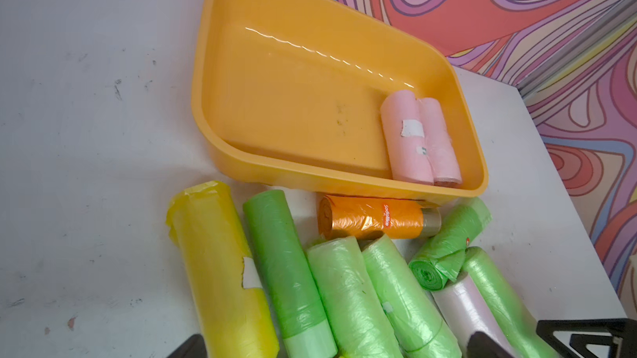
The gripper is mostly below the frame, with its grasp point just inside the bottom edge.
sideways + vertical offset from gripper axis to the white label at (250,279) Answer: The sideways and vertical offset from the gripper's axis to the white label at (250,279) is 6.5 cm left and 5.6 cm down.
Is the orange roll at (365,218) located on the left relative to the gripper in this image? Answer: No
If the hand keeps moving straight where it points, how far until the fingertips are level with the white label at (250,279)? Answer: Depth-wise, along the approach, the white label at (250,279) lies in front of the fingers by 9.6 cm.
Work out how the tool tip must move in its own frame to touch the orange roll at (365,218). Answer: The hand-frame displacement from the fingertips to the orange roll at (365,218) is 3.3 cm right, 5.2 cm down and 17.7 cm forward.
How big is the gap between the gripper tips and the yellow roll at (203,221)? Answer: Right now, the yellow roll at (203,221) is 15.3 cm from the gripper tips.
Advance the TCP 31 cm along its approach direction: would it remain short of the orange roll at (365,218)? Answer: No
